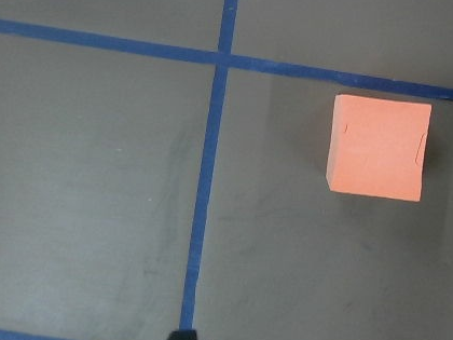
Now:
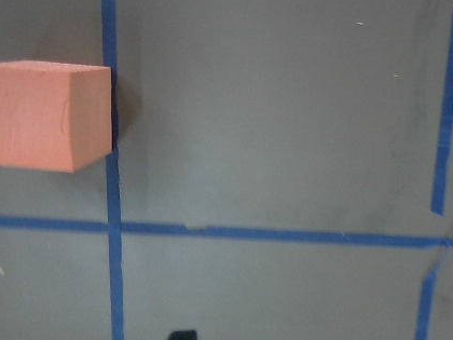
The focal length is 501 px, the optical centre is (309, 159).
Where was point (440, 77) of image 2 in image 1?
[190, 205]
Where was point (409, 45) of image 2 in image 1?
[162, 174]
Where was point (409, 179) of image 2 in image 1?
[159, 298]
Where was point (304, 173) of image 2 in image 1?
[60, 282]
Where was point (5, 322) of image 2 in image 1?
out of view
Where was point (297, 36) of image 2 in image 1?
[60, 155]
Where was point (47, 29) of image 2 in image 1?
out of view
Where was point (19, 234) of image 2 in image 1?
out of view
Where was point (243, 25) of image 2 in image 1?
[12, 140]
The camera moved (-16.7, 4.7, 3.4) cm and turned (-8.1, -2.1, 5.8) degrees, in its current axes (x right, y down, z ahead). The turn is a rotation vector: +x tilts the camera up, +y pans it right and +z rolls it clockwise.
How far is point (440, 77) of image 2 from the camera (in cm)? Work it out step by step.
Same point in image 1: (190, 205)
Lens distortion: small
Without the rotation = (190, 205) rotated by (8.1, 2.1, -5.8) degrees = (211, 145)
Disparity in x = 211 - 440 = -229 px
Pixels from centre = 211 - 309 = -98 px
Depth = (focal length * move right - pixels from centre * move ahead) / disparity = (501 * (-16.7) - (-98) * 3.4) / (-229) = (-8366.7 - (-333.2)) / (-229) = -8033.5 / (-229) = 35.1 cm
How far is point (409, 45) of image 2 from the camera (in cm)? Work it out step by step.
Same point in image 1: (162, 174)
Lens distortion: small
Without the rotation = (162, 174) rotated by (8.1, 2.1, -5.8) degrees = (180, 117)
Disparity in x = 180 - 409 = -229 px
Pixels from centre = 180 - 309 = -129 px
Depth = (focal length * move right - pixels from centre * move ahead) / disparity = (501 * (-16.7) - (-129) * 3.4) / (-229) = (-8366.7 - (-438.6)) / (-229) = -7928.1 / (-229) = 34.6 cm
